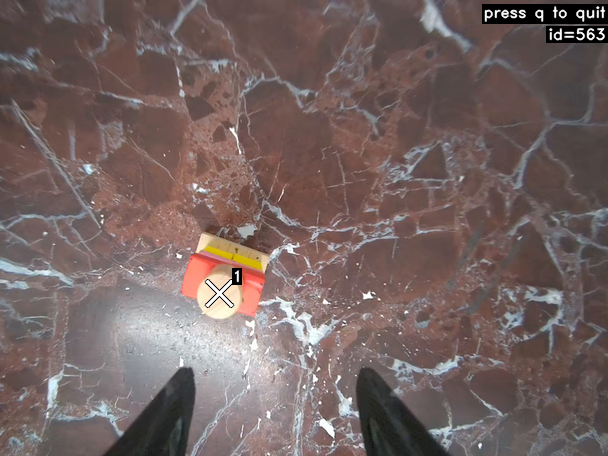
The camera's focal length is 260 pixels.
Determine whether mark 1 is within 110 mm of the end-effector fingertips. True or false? True.
